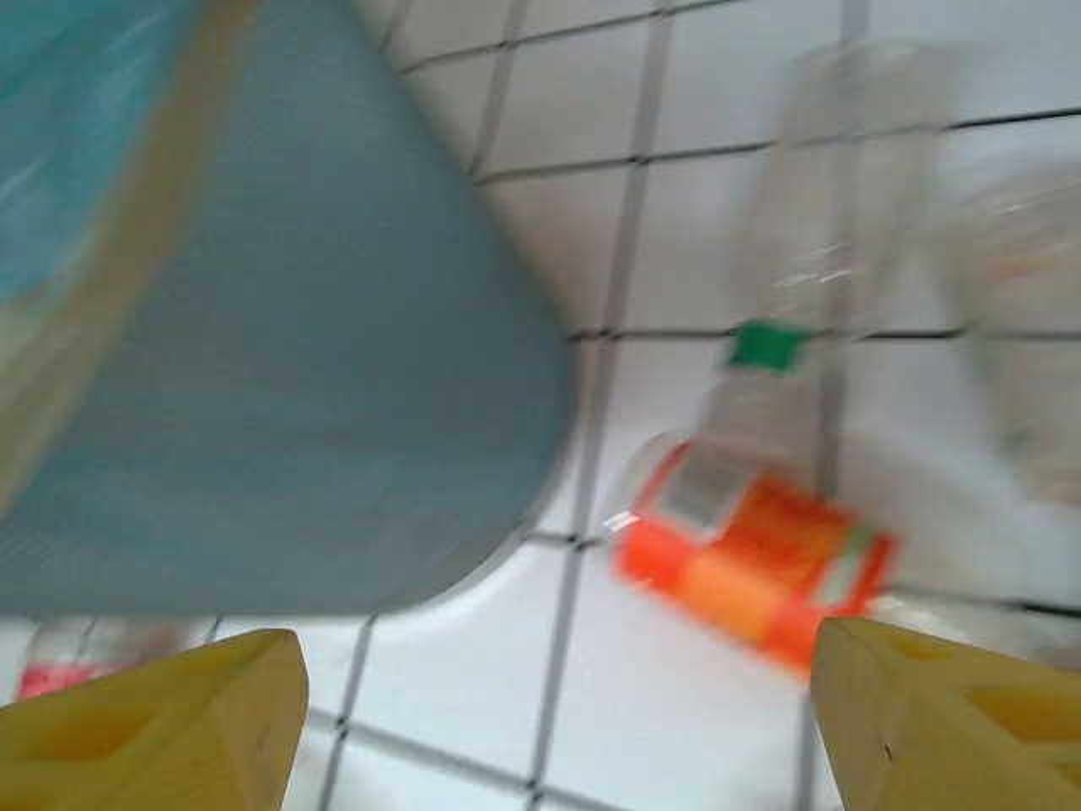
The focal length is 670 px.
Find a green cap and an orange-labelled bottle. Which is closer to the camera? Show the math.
Green cap: at (769, 347), depth: about 24.4 cm
Orange-labelled bottle: at (752, 548), depth: about 20.8 cm
Comparison: 20.8 < 24.4
Closer to the camera: orange-labelled bottle
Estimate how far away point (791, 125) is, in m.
0.319
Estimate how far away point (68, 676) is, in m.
0.309
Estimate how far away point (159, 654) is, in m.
0.350
